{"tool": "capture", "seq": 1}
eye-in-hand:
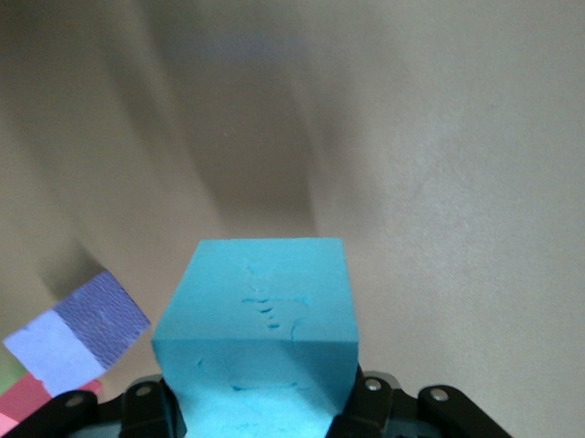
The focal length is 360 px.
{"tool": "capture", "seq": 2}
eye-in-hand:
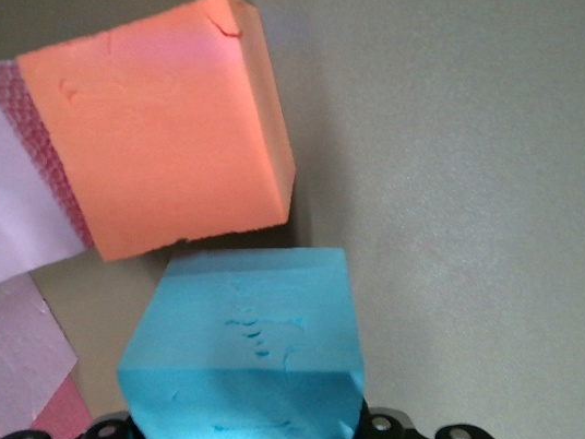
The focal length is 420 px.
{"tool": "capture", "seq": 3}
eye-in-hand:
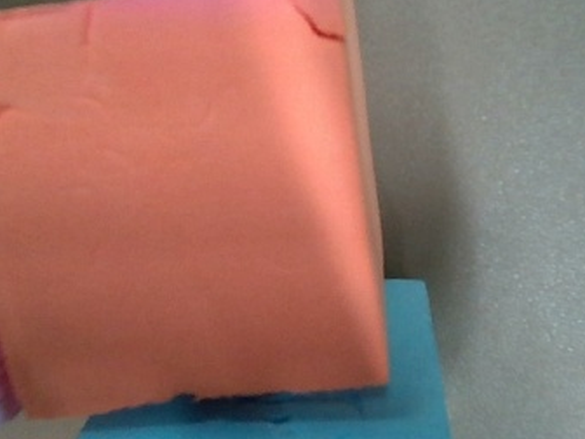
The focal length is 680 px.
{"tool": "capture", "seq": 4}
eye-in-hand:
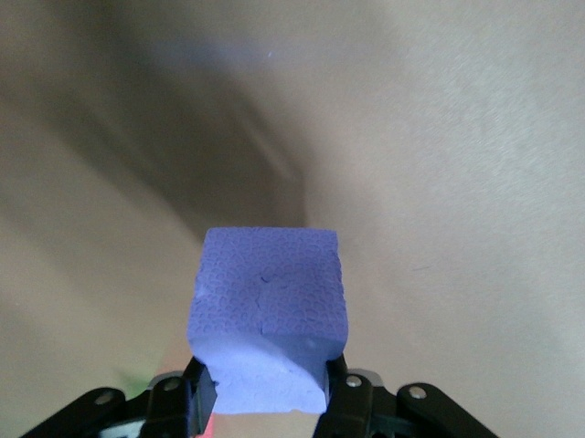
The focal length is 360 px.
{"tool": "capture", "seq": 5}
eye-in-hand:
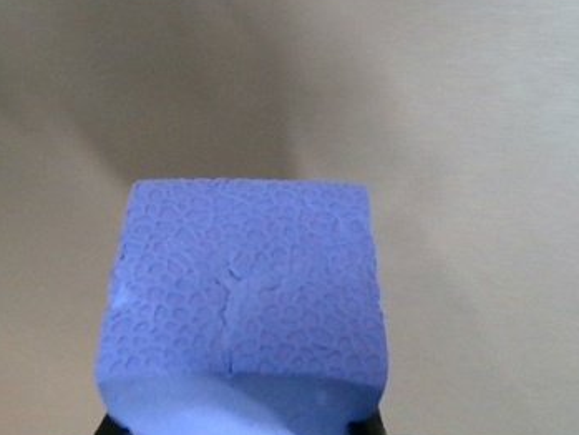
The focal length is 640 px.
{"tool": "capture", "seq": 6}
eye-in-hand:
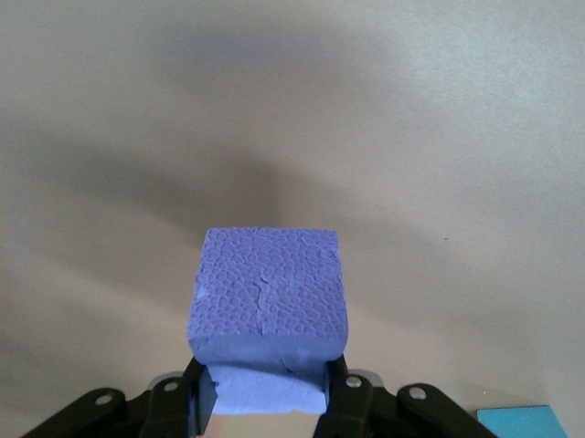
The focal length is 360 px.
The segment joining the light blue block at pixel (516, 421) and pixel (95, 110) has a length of 16 inches.
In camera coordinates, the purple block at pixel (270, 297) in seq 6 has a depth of 5 inches.
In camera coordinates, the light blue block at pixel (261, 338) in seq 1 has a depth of 4 inches.
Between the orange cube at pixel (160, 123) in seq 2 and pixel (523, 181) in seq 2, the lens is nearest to the orange cube at pixel (160, 123) in seq 2.
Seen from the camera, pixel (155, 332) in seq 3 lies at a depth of 4 inches.
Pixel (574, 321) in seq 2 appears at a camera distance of 8 inches.
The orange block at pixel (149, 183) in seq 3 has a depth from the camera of 4 inches.
